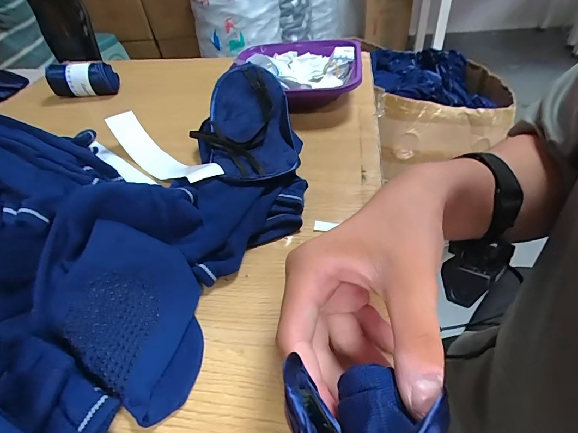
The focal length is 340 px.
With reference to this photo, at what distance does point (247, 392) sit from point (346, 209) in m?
0.176

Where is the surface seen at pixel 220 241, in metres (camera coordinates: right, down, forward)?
(-0.054, 0.020, 0.268)

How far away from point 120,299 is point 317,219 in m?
0.169

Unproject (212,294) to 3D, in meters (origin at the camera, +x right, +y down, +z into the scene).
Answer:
(-0.058, 0.060, 0.259)

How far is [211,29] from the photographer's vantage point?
4.776 ft

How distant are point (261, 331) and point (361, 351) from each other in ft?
0.242

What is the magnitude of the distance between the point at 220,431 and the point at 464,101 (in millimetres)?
1300

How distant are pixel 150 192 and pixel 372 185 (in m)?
0.206

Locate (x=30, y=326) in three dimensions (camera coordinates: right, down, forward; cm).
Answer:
(-16.4, 7.0, 21.5)

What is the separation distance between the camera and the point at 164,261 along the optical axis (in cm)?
24.8

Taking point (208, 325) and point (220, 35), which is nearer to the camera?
point (208, 325)

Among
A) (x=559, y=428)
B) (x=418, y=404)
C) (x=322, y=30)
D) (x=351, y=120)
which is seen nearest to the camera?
(x=418, y=404)

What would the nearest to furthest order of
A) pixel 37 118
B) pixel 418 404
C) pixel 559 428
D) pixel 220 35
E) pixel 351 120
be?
pixel 418 404, pixel 559 428, pixel 351 120, pixel 37 118, pixel 220 35

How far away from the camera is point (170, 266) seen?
0.812 ft

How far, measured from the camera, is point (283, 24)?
1.665m

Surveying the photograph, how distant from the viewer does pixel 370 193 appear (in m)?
0.328

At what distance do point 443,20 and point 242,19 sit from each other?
3.768ft

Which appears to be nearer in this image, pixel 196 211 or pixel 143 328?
pixel 143 328

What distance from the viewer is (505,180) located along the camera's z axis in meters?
0.242

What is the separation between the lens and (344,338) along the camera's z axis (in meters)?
0.194

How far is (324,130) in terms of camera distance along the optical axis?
422 millimetres

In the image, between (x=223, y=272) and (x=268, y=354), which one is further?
(x=223, y=272)

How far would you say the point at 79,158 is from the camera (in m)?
0.263
